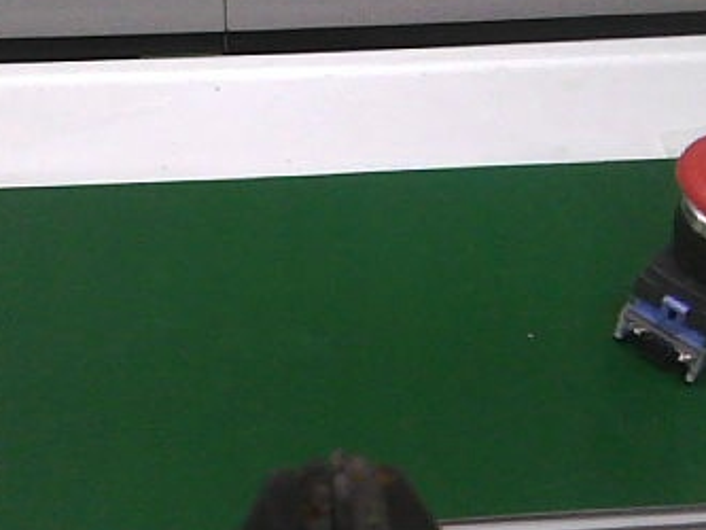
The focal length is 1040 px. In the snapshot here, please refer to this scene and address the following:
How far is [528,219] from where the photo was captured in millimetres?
385

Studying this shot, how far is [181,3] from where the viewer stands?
0.528m

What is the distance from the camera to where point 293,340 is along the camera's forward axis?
34.3 cm

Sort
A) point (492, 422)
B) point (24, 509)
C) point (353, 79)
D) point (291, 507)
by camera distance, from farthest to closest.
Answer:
point (353, 79)
point (492, 422)
point (24, 509)
point (291, 507)

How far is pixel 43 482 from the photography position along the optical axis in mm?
302

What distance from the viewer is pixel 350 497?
0.333 ft

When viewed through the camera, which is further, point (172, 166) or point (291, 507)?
point (172, 166)

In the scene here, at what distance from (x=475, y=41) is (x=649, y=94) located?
0.313ft

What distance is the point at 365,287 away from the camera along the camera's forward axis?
0.360 meters

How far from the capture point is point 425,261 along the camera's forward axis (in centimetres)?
36.9

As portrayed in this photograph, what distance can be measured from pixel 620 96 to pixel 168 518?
1.121 ft

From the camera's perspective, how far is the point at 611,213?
0.388 metres

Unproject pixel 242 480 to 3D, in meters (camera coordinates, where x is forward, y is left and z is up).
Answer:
(0.307, 0.033, -0.064)

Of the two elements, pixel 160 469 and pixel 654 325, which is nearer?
pixel 160 469

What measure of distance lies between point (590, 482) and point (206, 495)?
114 mm

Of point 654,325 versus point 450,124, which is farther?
point 450,124

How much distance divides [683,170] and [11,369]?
215 millimetres

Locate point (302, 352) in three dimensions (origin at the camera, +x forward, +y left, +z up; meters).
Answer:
(0.340, 0.017, -0.029)

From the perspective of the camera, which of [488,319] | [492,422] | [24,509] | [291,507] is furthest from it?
[488,319]

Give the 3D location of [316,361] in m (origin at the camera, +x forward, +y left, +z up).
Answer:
(0.337, 0.012, -0.031)

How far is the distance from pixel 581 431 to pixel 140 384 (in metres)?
0.139

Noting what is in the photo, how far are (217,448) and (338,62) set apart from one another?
0.930 ft

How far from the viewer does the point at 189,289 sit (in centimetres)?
35.5
